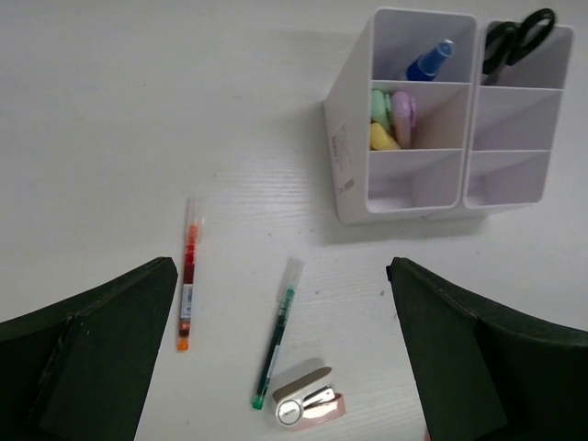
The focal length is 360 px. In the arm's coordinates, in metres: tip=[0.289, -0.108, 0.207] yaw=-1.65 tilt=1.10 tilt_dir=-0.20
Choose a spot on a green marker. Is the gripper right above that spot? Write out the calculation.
Green marker: at (295, 265)
Where the gripper would land: (243, 283)
Offset right in the image ≈ 0.050 m
Offset up in the image ≈ 0.017 m
Image right, in the arm's axes = (cos(yaw), sin(yaw)) = (cos(-1.65), sin(-1.65)) = (-0.079, -0.997)
Image up, in the arm's axes = (-sin(yaw), cos(yaw)) = (0.997, -0.079)
Move = offset right × image right + offset up × image up = 0.050 × (-0.079, -0.997) + 0.017 × (0.997, -0.079) = (0.013, -0.051) m
Goal = tip + move = (0.289, -0.108) + (0.013, -0.051) = (0.302, -0.159) m
Length of the move = √(0.013² + (-0.051)²) = 0.053 m
Lined up (within 0.02 m)? 0.053 ≥ 0.02, so no
